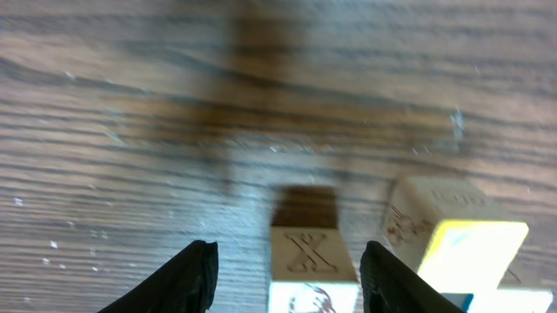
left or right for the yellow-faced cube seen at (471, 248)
Right
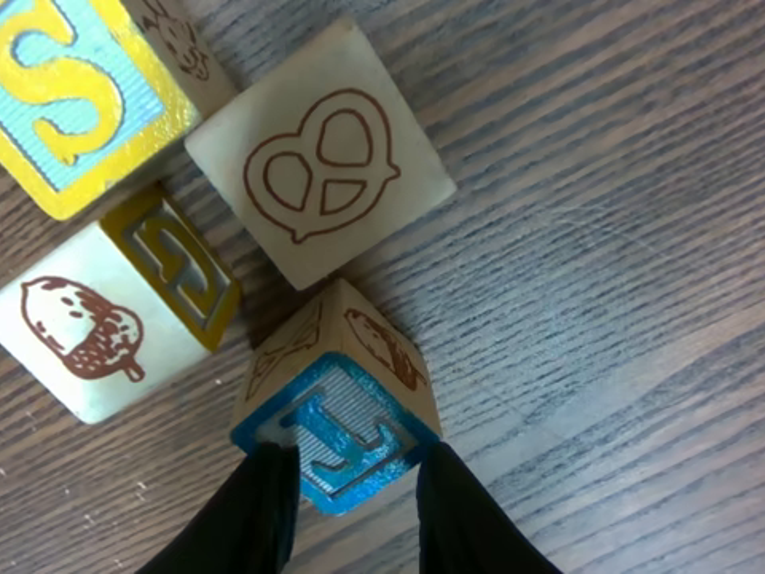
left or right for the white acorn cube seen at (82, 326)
Left
